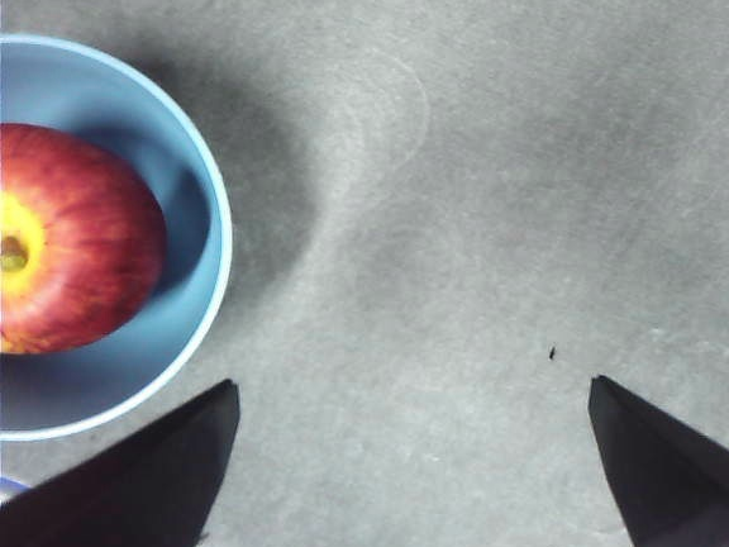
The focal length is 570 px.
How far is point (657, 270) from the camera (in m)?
0.257
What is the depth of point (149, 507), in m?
0.089
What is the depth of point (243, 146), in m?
0.233
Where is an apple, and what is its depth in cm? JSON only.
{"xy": [82, 226], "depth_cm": 16.5}
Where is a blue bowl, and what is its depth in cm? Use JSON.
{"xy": [63, 84], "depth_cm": 19.3}
